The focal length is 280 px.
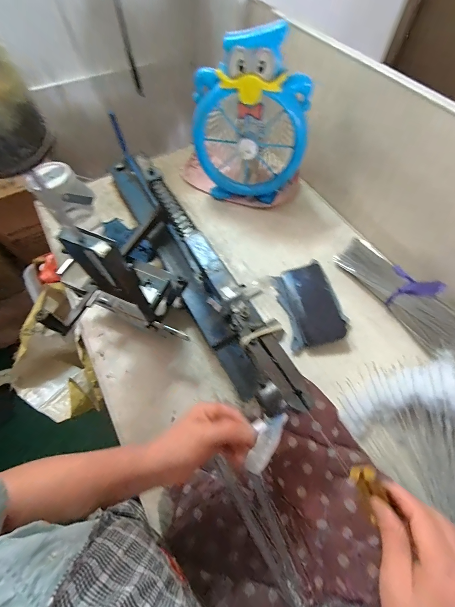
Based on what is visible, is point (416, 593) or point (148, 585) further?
point (148, 585)

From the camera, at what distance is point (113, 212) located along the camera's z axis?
2.195ft

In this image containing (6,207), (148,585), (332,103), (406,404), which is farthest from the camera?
(6,207)

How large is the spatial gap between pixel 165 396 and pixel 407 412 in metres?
0.39

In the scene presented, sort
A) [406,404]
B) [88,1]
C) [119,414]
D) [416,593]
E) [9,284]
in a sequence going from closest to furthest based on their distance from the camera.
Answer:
[416,593] < [406,404] < [119,414] < [88,1] < [9,284]

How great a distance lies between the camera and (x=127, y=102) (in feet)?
2.90

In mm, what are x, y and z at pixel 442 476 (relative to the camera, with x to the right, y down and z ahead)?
(299, 240, 392)

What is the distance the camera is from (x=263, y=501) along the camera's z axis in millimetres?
399

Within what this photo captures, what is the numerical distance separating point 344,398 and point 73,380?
515 mm

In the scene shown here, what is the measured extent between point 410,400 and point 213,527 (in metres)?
0.34

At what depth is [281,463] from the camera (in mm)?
384

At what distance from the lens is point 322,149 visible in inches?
25.06

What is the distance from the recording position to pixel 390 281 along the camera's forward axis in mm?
524

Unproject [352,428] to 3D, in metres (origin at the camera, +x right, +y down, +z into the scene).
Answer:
(0.197, 0.197, 0.446)

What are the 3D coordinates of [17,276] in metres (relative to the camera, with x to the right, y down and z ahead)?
(-0.800, -0.102, 1.076)

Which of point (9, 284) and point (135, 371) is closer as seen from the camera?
point (135, 371)

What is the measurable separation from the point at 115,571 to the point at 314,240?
61.5 centimetres

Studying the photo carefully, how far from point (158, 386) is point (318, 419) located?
0.27 meters

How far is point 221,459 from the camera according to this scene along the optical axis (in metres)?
0.42

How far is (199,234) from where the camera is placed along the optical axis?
0.44 metres

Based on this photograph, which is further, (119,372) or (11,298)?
(11,298)

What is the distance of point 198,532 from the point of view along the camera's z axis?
0.38 metres

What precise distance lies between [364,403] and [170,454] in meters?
0.32
